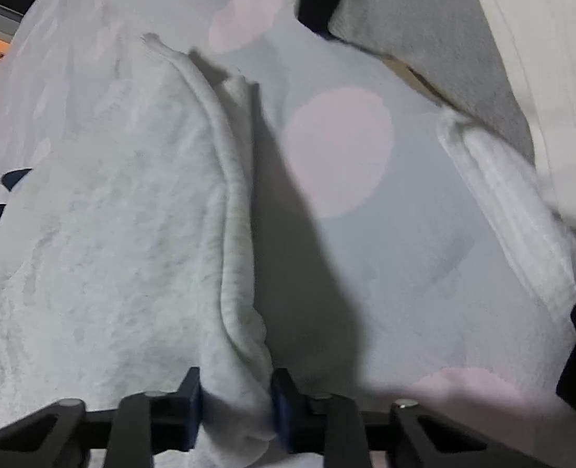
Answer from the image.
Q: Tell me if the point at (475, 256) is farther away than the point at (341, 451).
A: Yep
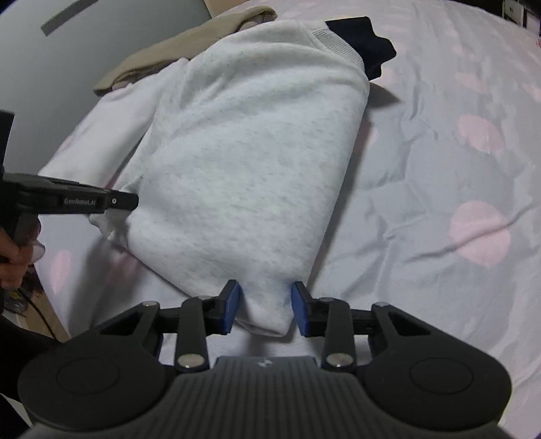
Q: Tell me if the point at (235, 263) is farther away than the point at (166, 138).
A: Nope
